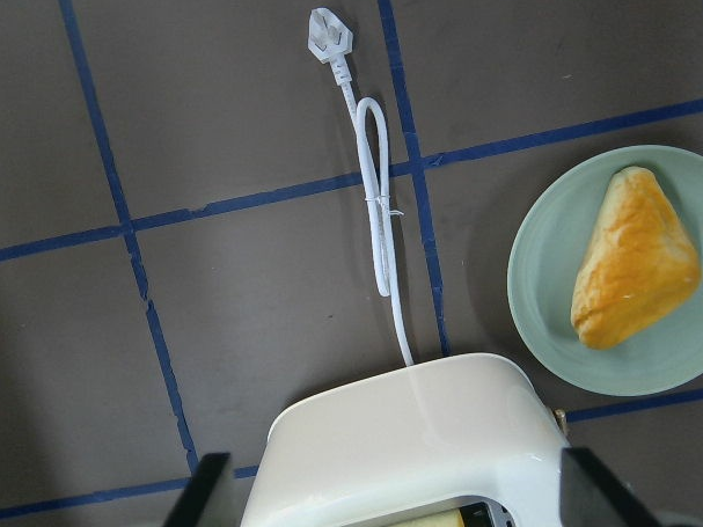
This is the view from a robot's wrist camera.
Depth estimate for pixel column 644, row 152, please.
A: 73 cm
B: 40 cm
B
does pixel column 471, row 319 sit further than 20 cm away from the lens
A: Yes
B: No
A
Is pixel column 14, row 228 less than 90 cm from the camera?
A: Yes
B: No
A
For my depth test, please say which of pixel column 26, row 35 and pixel column 641, row 511 is the farther object.
A: pixel column 26, row 35
B: pixel column 641, row 511
A
How far away does pixel column 272, row 452 sit from the point where this was shot?
A: 20 cm
B: 76 cm
C: 40 cm
D: 148 cm
C
i need the depth for pixel column 282, row 485
A: 34 cm
B: 58 cm
A
Checking: how far is pixel column 641, row 511 from pixel column 644, row 152?
A: 36 cm
B: 68 cm
A
